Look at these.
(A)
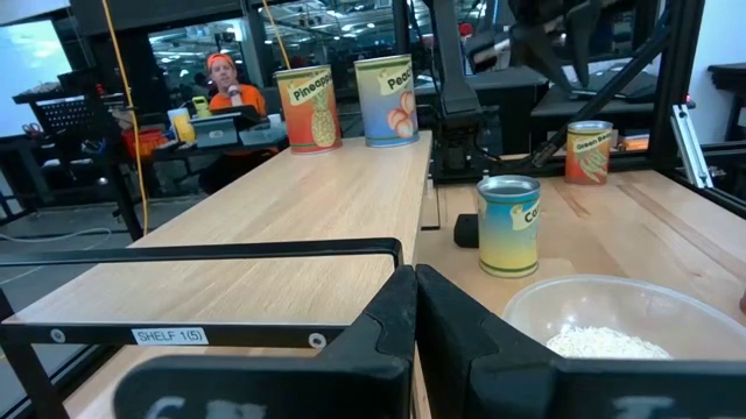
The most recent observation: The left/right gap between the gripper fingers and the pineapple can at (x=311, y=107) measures 8.8 centimetres left.
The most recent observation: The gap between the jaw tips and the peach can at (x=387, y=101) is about 35.1 centimetres.
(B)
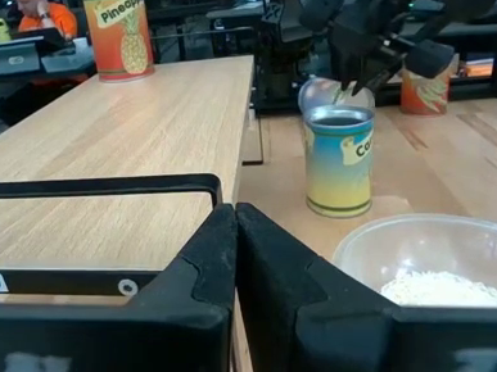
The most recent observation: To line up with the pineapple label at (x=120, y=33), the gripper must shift left.
